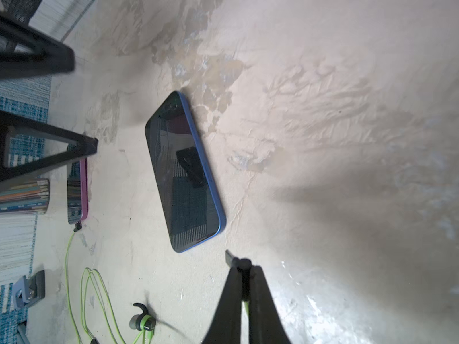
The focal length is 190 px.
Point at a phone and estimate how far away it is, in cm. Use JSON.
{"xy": [188, 191], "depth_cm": 19.2}
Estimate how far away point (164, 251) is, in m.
0.213
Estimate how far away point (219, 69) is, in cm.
19.0
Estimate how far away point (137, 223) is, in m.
0.247
